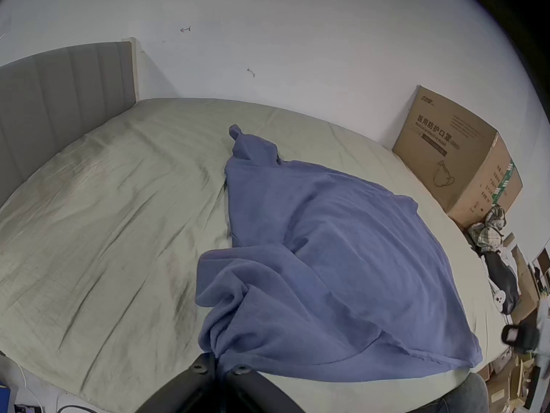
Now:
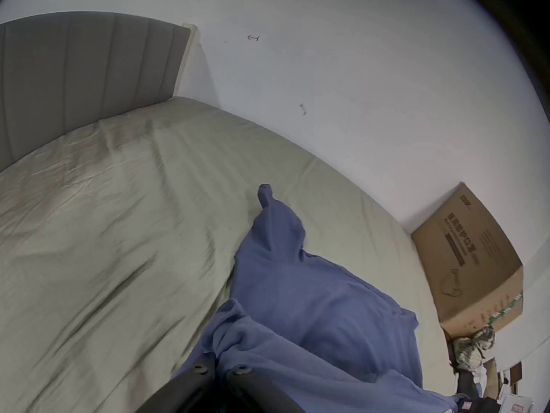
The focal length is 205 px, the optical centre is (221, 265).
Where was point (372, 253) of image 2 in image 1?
[350, 160]
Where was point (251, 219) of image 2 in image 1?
[230, 151]
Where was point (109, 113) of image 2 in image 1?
[90, 127]
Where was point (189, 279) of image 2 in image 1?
[194, 191]
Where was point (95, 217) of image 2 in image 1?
[110, 180]
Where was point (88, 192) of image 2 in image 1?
[98, 171]
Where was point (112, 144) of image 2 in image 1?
[103, 142]
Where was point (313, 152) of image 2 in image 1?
[274, 105]
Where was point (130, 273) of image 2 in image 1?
[147, 199]
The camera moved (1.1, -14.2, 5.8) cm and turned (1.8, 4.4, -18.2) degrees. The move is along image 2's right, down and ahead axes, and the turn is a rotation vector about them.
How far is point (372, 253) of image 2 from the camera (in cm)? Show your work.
Match in image 1: (350, 160)
Lens distortion: too large to triangulate
Depth: about 49.1 cm
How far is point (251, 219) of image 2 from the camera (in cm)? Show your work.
Match in image 1: (230, 151)
Lens distortion: too large to triangulate
Depth: about 37.4 cm
